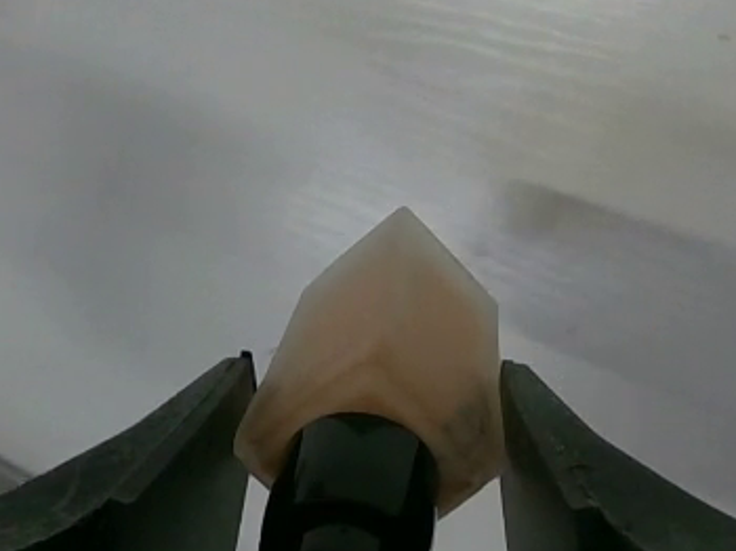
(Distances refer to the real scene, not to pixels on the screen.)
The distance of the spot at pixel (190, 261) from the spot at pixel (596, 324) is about 129 mm.
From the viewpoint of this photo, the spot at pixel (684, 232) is 197 mm away.
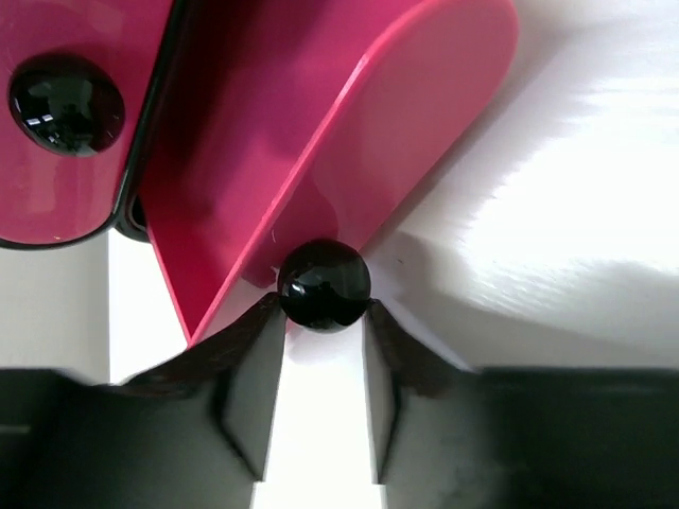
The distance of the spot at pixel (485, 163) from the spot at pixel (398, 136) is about 35 mm.
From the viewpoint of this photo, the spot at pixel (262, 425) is 114 mm away.
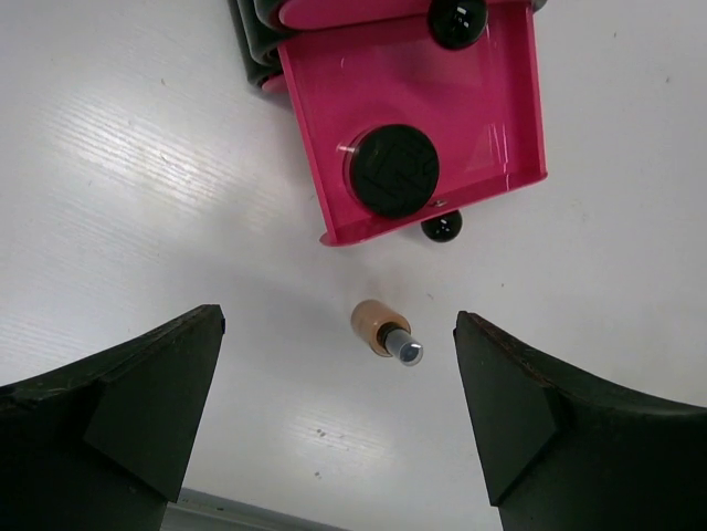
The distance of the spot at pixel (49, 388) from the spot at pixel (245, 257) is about 283 mm.
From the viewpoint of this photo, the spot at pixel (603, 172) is 440 mm away.
